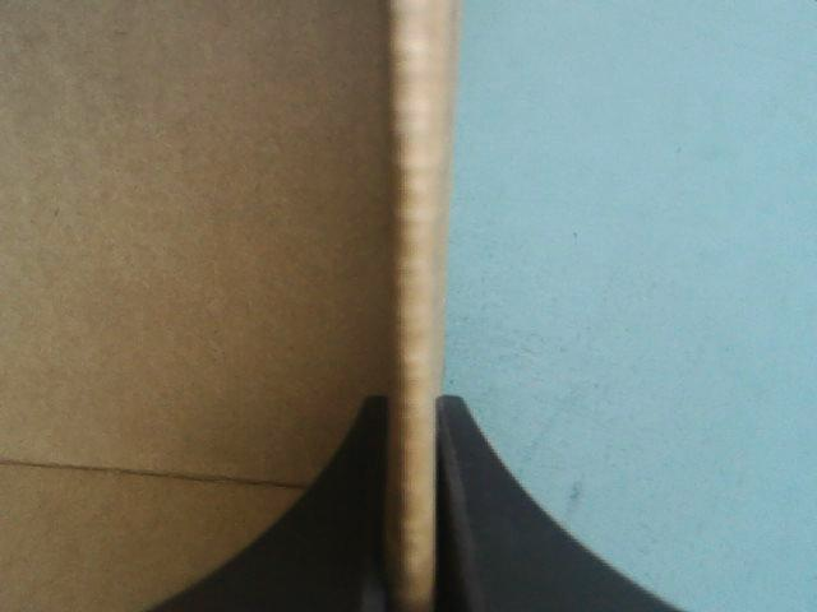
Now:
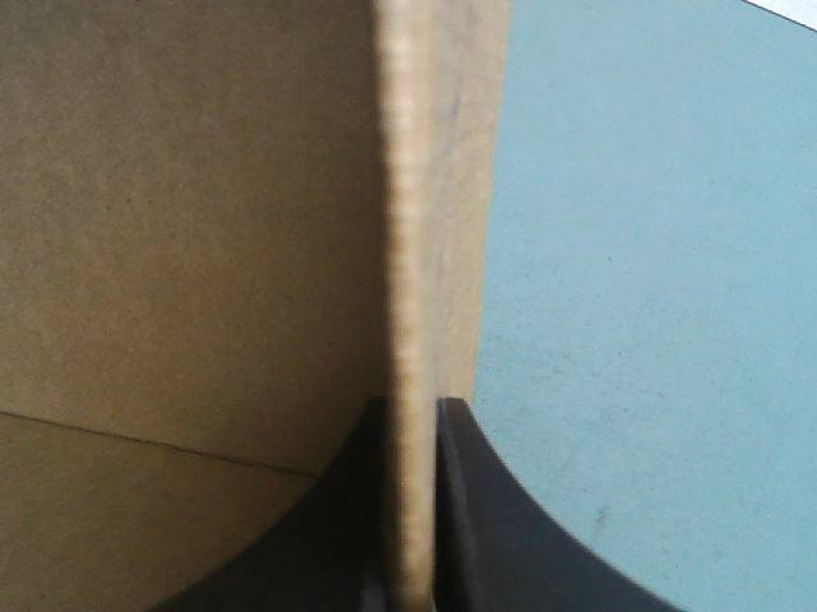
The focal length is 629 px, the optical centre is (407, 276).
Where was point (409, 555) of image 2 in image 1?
moved
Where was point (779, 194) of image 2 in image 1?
[751, 158]
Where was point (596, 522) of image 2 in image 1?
[571, 498]
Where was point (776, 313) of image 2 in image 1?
[752, 279]
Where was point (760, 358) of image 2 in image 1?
[736, 326]
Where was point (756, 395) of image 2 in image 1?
[733, 364]
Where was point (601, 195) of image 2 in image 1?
[565, 172]
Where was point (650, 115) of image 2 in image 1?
[612, 88]
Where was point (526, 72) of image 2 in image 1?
[484, 54]
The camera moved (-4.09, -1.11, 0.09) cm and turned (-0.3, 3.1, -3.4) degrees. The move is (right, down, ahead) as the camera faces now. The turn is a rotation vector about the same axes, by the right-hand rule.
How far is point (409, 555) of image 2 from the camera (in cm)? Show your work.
Match in image 1: it moved, so can't triangulate
Estimated depth ≈ 8.4 cm
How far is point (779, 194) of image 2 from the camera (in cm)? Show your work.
Match in image 1: (751, 158)
Lens distortion: small
Corrected for the turn = (751, 158) rotated by (0.3, -3.1, 3.4) degrees = (715, 177)
Shift in x = 715 - 779 = -64 px
Pixels from centre = 715 - 407 = 308 px
Depth = (focal length * move right - pixels from centre * move ahead) / shift = (629 * (-4.09) - 308 * 0.09) / (-64) = (-2572.61 - 27.72) / (-64) = -2600.33 / (-64) = 40.6 cm
